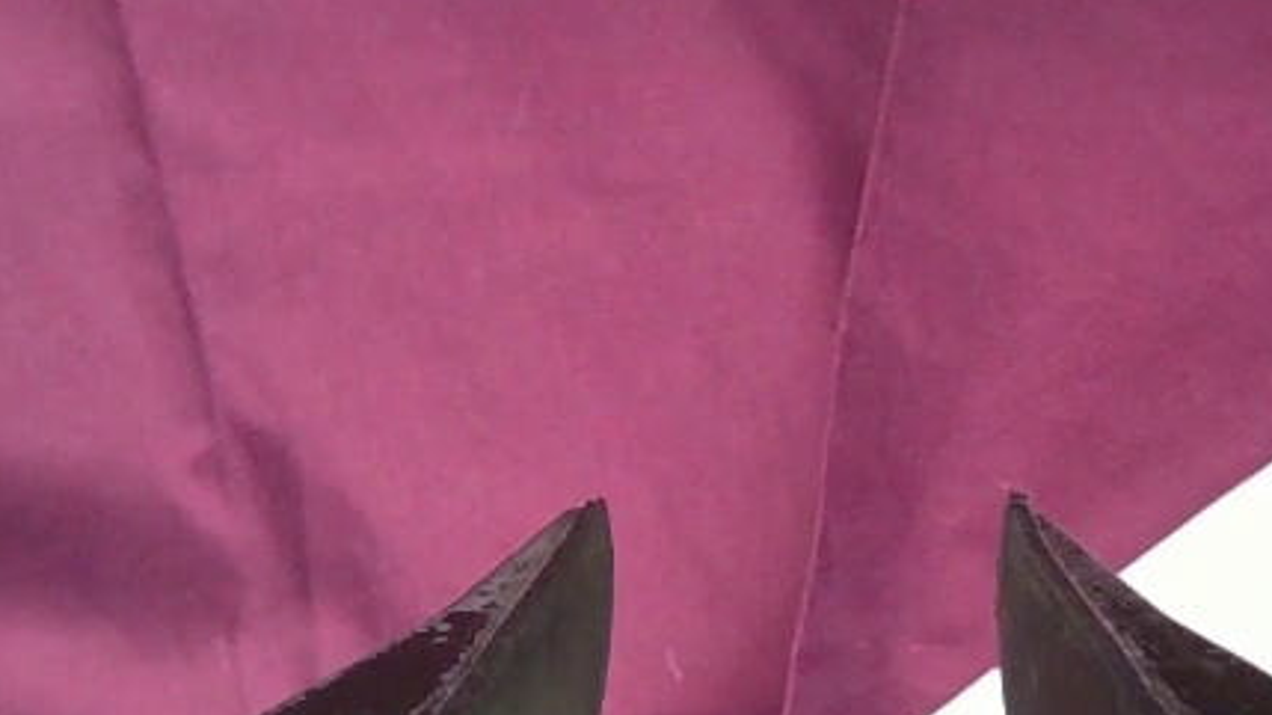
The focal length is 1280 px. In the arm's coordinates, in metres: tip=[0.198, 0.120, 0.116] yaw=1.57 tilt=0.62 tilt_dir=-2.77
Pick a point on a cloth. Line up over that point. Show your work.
Cloth: pixel (327, 123)
Spot straight below the gripper: (941, 312)
Offset right in the image ~ -0.127 m
Offset up in the image ~ 0.033 m
Image right, in the arm's axes = (cos(yaw), sin(yaw)) = (cos(1.57), sin(1.57)) = (0.001, 1.000)
Image up, in the arm's axes = (-sin(yaw), cos(yaw)) = (-1.000, 0.001)
Move = offset right * image right + offset up * image up = -0.127 * (0.001, 1.000) + 0.033 * (-1.000, 0.001) = (-0.033, -0.127) m
New position = tip + move = (0.198, 0.120) + (-0.033, -0.127) = (0.165, -0.007) m
Distance to move = sqrt((-0.033)**2 + (-0.127)**2) = 0.131 m
Lined up before moving (within 0.02 m)? 0.131 >= 0.02, so no
